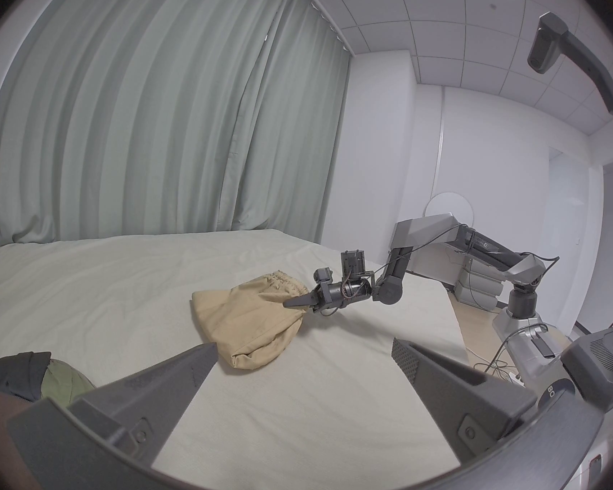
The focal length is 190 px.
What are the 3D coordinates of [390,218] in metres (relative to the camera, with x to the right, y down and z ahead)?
(0.979, -0.315, 2.082)

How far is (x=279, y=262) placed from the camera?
0.858 metres

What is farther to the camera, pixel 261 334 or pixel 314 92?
pixel 314 92

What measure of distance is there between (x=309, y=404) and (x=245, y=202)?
138.8 cm

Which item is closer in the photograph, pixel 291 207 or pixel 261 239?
pixel 261 239

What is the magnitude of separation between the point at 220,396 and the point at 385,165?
2.314 m

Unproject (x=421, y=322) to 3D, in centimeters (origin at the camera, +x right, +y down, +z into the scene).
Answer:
(38.0, 25.2, 53.0)

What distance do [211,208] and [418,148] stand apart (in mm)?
2720

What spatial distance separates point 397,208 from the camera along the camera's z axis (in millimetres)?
2256

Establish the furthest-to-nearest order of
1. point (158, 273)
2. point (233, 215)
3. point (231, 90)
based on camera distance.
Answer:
point (233, 215)
point (231, 90)
point (158, 273)

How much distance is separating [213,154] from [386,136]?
6.059 feet

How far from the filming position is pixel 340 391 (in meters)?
0.265

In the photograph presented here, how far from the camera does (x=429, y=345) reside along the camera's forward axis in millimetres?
417

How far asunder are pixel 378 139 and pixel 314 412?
2.404m

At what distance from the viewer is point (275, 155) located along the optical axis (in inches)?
58.25

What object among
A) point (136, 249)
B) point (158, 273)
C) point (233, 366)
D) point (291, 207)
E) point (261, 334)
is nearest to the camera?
point (233, 366)

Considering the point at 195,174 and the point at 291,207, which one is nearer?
the point at 195,174

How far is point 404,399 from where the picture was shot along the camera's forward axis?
0.251m

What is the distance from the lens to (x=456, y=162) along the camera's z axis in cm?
206.4

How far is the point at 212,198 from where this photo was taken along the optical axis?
3.909 ft

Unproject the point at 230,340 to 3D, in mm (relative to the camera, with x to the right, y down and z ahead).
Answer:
(-131, 164, 286)

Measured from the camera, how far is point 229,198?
1.248m

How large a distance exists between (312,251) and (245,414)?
1.013 metres
